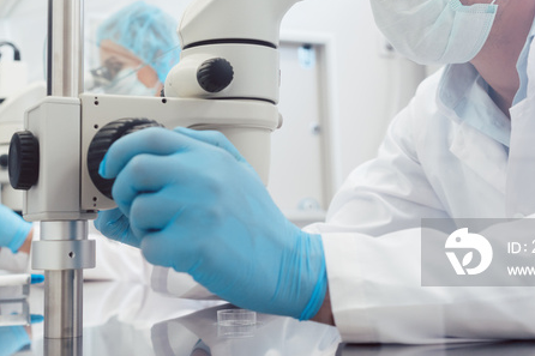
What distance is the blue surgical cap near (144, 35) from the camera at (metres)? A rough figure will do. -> The depth is 1.82 metres.
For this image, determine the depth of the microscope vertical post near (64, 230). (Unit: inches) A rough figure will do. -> 27 inches from the camera.
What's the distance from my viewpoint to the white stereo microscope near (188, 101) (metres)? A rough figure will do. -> Estimated at 0.72 metres.
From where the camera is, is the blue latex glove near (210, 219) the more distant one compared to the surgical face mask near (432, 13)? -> Nope.
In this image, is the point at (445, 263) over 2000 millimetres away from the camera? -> Nope.
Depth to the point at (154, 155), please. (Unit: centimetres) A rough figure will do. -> 65 centimetres.
